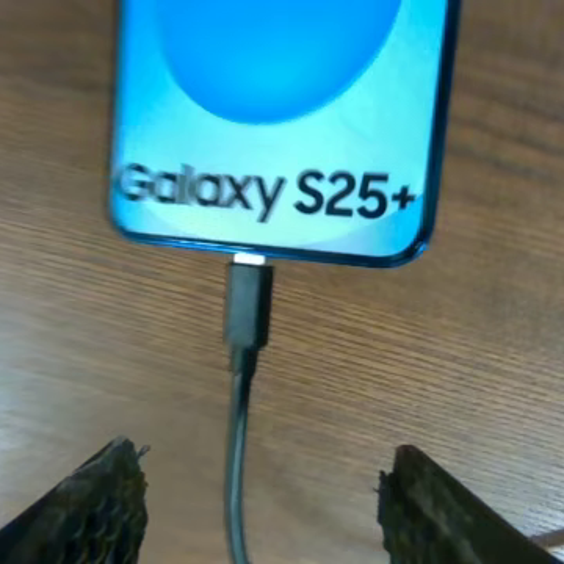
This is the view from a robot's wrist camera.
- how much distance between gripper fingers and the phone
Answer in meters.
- around 0.072 m
